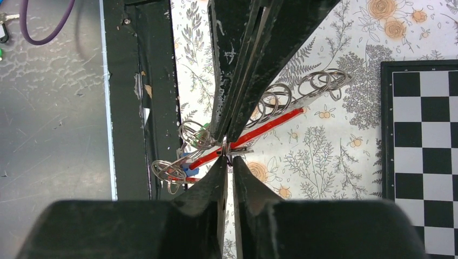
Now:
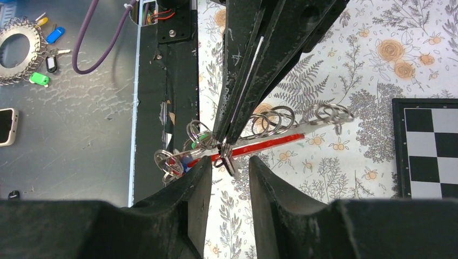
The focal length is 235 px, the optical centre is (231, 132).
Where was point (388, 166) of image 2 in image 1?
[373, 133]
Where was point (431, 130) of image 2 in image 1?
[418, 94]
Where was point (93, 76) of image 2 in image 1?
[54, 46]
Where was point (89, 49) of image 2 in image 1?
[44, 13]
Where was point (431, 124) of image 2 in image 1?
[418, 88]
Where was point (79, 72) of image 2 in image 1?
[33, 42]
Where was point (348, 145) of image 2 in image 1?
[334, 113]
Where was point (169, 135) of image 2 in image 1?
[147, 110]
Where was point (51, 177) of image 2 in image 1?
[24, 161]
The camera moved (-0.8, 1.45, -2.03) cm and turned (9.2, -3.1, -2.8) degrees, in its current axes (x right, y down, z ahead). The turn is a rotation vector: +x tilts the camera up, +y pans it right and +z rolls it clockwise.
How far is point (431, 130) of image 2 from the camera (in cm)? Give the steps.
In image 1: (418, 94)
Lens distortion: small
With the camera's turn undone = (418, 94) rotated by (-9.2, 3.1, 2.8) degrees = (438, 141)
Parallax in y = 141 - 130 = 11 px
Pixels from centre = 141 - 132 = 9 px
Depth = (focal length × move down - pixels from centre × move ahead) / parallax = (235 × 1.45 - 9 × (-2.03)) / 11 = (340.75 - (-18.27)) / 11 = 359.02 / 11 = 32.6 cm
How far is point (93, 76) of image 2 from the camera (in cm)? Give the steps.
In image 1: (54, 46)
Lens distortion: small
With the camera's turn undone = (54, 46) rotated by (-9.2, 3.1, 2.8) degrees = (84, 82)
Parallax in x = 84 - 93 = -9 px, too small to triangulate
Estimated depth ≈ 48.3 cm
